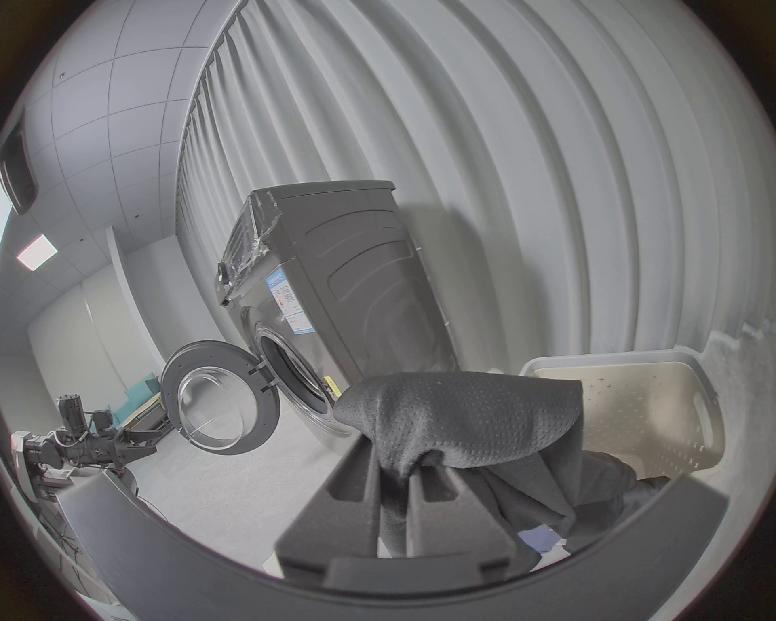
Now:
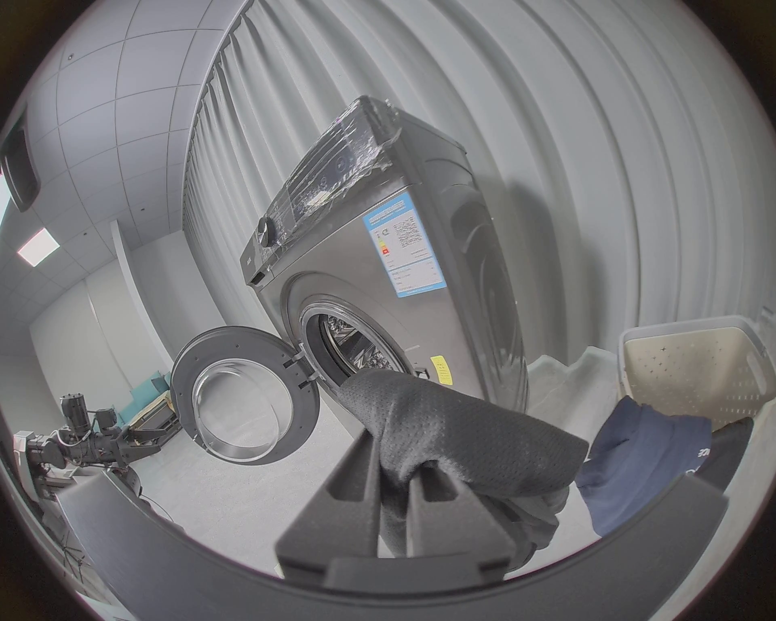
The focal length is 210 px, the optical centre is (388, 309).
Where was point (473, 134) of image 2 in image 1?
[415, 163]
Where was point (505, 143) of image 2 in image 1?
[442, 171]
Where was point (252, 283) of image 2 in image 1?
[223, 305]
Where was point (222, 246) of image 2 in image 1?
[212, 255]
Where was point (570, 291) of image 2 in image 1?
[508, 311]
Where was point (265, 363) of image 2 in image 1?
[234, 371]
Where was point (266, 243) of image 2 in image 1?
[223, 282]
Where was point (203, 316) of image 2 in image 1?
[196, 319]
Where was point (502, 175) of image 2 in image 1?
[443, 200]
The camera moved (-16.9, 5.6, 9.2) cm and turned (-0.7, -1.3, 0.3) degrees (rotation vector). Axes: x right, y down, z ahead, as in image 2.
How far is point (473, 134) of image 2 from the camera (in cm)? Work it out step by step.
In image 1: (415, 163)
Lens distortion: too large to triangulate
Depth by eye ≈ 52.1 cm
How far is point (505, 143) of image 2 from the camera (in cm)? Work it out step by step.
In image 1: (442, 171)
Lens distortion: too large to triangulate
Depth by eye ≈ 47.5 cm
